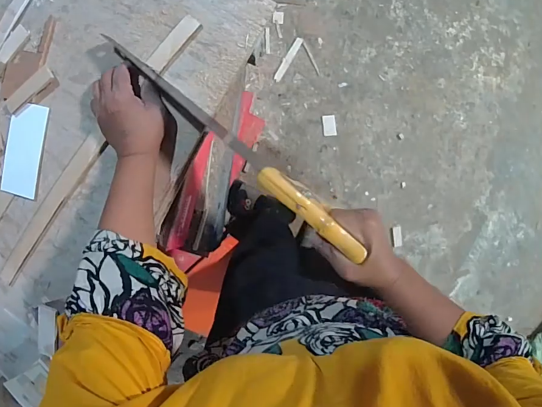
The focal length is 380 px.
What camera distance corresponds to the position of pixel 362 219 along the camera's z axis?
0.390 meters

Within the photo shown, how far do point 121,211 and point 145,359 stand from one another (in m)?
0.174

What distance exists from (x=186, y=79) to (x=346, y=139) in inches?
32.46

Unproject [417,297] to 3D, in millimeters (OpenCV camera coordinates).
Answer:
(164, 103, 383)

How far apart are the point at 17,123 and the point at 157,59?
23.1 centimetres

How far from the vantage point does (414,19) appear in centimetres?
110.2

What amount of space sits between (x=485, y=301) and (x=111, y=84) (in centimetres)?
151.8

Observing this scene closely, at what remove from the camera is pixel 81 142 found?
1.505 feet

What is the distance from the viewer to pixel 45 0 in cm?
42.2

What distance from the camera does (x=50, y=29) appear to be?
1.387 feet

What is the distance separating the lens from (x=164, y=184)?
1.545 ft

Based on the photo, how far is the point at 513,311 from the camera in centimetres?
136.4

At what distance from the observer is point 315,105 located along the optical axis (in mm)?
1180

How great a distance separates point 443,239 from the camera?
50.22 inches

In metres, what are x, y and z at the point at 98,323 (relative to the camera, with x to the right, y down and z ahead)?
(-0.156, 0.114, 0.308)

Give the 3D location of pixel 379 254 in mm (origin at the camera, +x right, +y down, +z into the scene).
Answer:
(116, 54, 384)
